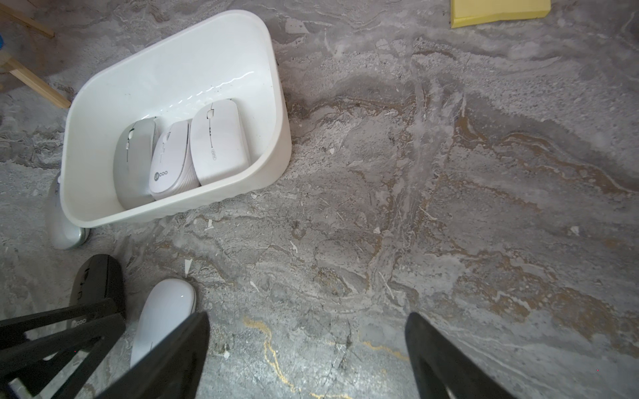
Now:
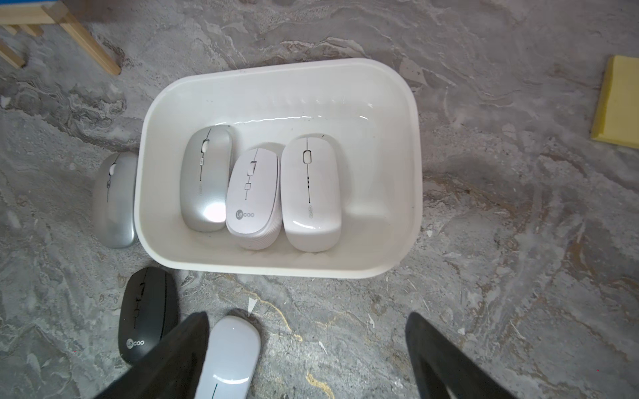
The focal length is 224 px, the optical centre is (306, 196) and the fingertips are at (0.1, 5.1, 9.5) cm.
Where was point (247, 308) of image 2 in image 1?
[184, 270]
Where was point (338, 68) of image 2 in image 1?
[210, 26]
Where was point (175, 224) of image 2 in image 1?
[110, 205]
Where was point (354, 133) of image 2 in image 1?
[253, 87]
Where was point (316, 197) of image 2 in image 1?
[218, 142]
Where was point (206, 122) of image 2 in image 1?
[134, 118]
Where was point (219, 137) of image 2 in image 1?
[144, 125]
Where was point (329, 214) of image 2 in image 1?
[232, 154]
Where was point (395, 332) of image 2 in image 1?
[316, 250]
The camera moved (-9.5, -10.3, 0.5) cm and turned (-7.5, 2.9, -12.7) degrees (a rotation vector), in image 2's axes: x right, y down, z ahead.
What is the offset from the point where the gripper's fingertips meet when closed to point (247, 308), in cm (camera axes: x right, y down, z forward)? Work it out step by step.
In image 1: (184, 270)
Lens distortion: small
Without the rotation = (184, 270) rotated by (7.5, -2.9, 12.7) degrees = (162, 211)
Parallax in y = 211 - 308 = -97 px
Pixels from centre = 211 - 196 = 15 px
Depth = (focal length * move down - pixels from centre * move ahead) / parallax = (224 * (-10.3) - 15 * 0.5) / (-97) = (-2307.2 - 7.5) / (-97) = -2314.7 / (-97) = 23.9 cm
Right of the camera: about -6.3 cm
Down from the camera: about 11.2 cm
From the fingertips = (right, down, depth) - fingertips = (-6.3, 11.2, 23.9) - (0.1, 5.1, 9.5) = (-6.4, 6.1, 14.4) cm
Between the fingers? no
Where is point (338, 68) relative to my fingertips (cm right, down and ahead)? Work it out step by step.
In image 1: (210, 26)
Lens distortion: small
Without the rotation = (210, 26) rotated by (7.5, -2.9, 12.7) degrees = (233, -52)
Parallax in y = -52 - 68 = -120 px
Pixels from centre = -52 - 196 = -248 px
Depth = (focal length * move down - pixels from centre * move ahead) / parallax = (224 * (-10.3) - (-248) * 0.5) / (-120) = (-2307.2 - (-124)) / (-120) = -2183.2 / (-120) = 18.2 cm
Right of the camera: about 2.6 cm
Down from the camera: about -9.7 cm
From the fingertips = (right, down, depth) - fingertips = (2.6, -9.7, 18.2) - (0.1, 5.1, 9.5) = (2.5, -14.8, 8.7) cm
Between the fingers? no
